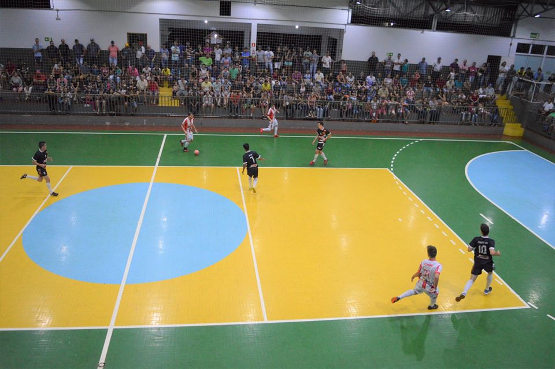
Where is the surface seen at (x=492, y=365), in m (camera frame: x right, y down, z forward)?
(3.76, 3.17, 7.23)

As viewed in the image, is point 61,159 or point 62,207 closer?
point 62,207

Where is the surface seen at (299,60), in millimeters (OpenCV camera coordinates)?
(1369, -7832, 26062)

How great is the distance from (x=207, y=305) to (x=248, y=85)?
16.5m

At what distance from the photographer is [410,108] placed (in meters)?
23.9

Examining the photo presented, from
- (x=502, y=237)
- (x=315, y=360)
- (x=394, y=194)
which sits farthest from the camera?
(x=394, y=194)

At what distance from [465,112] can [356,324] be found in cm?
1982

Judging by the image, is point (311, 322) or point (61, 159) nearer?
point (311, 322)

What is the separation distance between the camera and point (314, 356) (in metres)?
7.19

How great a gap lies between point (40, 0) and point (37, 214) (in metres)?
17.6

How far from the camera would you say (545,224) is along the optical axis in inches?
501

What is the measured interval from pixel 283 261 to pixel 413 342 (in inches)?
135

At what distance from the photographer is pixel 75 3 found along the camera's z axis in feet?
77.5

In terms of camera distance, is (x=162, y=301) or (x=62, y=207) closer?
(x=162, y=301)

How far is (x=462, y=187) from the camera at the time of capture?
50.2ft

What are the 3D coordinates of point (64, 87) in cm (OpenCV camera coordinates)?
(-1075, -489, 2083)

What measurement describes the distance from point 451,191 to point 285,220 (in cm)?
667

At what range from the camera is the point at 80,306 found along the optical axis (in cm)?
807

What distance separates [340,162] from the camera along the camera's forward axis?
16984 millimetres

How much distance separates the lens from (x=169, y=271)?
929 centimetres

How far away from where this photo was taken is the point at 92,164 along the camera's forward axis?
15.2 m

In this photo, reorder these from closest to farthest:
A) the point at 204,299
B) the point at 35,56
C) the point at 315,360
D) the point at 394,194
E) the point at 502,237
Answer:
the point at 315,360 < the point at 204,299 < the point at 502,237 < the point at 394,194 < the point at 35,56

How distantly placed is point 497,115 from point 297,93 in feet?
39.3
